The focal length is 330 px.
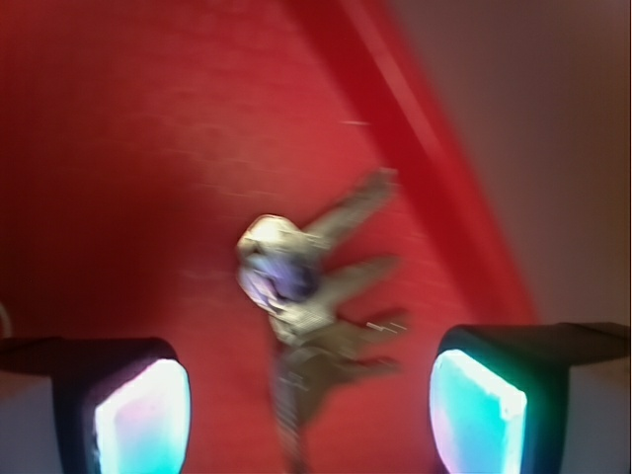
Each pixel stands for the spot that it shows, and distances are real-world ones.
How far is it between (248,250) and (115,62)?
0.226 feet

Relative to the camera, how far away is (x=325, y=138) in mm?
116

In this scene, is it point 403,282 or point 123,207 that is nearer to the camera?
point 123,207

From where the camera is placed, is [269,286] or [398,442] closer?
[269,286]

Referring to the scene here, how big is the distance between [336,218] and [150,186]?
0.062m

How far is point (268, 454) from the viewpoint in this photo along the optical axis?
0.124 meters

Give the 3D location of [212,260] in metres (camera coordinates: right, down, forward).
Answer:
(-0.029, 0.006, 0.108)

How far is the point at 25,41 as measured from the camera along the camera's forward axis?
3.17 inches

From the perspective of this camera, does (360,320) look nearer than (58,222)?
No

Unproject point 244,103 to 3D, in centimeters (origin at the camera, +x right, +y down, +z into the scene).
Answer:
(-1.8, -4.5, 10.5)

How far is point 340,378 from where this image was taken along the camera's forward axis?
0.127 m

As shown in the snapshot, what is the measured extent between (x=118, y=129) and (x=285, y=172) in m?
0.053

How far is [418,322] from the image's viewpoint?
137 mm

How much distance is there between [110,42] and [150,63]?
1.2 cm

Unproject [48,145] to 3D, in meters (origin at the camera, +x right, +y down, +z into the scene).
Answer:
(-0.072, -0.027, 0.087)

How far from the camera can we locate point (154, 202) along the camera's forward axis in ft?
0.326

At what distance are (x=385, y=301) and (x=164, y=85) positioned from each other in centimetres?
11.0

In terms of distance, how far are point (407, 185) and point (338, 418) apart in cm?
9.7

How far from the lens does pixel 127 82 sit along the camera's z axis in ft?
0.302

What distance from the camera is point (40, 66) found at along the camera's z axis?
83 millimetres

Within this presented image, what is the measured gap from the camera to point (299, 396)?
0.403ft
